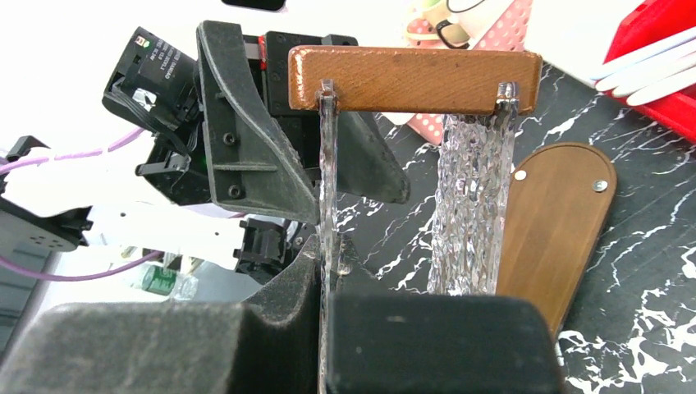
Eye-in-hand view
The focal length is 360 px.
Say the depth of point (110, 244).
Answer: I'd estimate 451 millimetres.
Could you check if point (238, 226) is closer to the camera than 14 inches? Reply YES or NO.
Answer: NO
